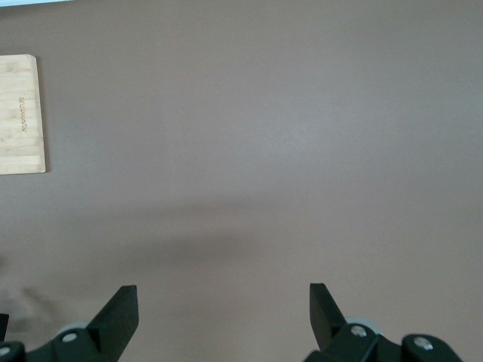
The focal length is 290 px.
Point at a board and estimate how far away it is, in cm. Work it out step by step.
Position in the image: (23, 156)
Edge pixels: (22, 54), (22, 173)
Span in the image = 173 - 54 = 119 px
Actual span ≈ 24.0 cm
Depth = focal length · actual span / span in the image = 290 · 24.0 / 119 = 58.5 cm
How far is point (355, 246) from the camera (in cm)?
59.8
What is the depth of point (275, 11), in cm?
57.4
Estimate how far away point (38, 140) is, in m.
0.598
